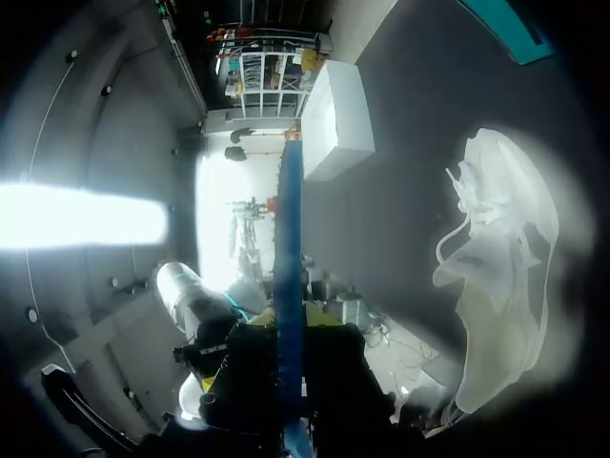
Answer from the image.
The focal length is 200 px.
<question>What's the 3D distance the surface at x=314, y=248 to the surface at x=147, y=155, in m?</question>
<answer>About 3.93m, straight-line.</answer>
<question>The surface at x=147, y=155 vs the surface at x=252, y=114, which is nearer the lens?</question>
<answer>Should be the surface at x=147, y=155.</answer>
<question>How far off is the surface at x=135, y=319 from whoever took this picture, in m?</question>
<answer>Roughly 2.29m.</answer>
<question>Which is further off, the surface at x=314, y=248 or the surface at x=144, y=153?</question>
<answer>The surface at x=144, y=153 is more distant.</answer>
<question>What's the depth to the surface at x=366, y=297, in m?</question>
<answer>About 0.53m from the camera.</answer>
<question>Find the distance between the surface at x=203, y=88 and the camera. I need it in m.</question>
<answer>It's about 3.85m away.</answer>
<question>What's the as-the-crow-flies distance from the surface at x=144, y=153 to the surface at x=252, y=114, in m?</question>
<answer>About 2.93m apart.</answer>
